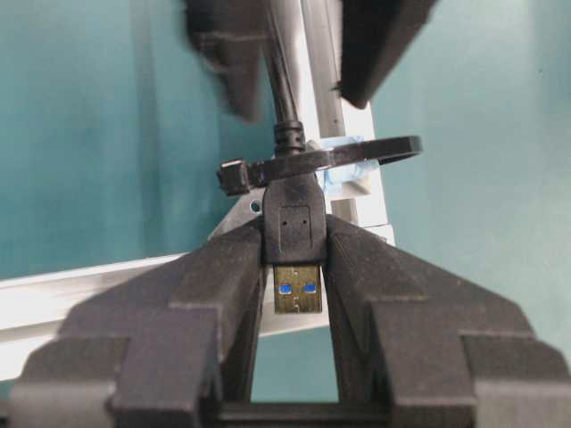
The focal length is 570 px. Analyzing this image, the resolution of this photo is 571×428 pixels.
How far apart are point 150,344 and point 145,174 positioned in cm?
12.8

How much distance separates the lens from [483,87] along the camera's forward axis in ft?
0.735

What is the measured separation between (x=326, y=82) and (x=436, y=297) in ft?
0.343

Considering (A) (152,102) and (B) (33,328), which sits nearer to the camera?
(B) (33,328)

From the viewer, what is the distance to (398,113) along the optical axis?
0.219m

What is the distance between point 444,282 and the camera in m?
0.106

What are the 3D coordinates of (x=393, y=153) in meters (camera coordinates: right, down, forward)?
(0.028, -0.014, 0.137)

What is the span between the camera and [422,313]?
0.301 feet

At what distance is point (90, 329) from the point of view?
3.50 inches

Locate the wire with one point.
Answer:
(283, 97)

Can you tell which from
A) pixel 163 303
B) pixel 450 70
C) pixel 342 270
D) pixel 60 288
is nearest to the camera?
pixel 163 303

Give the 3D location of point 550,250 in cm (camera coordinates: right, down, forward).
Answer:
(10.9, 1.6, 22.4)

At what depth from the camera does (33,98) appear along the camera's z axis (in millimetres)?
203

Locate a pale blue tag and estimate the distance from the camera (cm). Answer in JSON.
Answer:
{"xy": [344, 174], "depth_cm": 17.8}

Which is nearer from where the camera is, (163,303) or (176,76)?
(163,303)

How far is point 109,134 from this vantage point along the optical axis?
0.677ft

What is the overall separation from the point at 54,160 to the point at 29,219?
0.023 meters

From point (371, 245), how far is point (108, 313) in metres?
0.063

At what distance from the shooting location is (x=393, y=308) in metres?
0.095
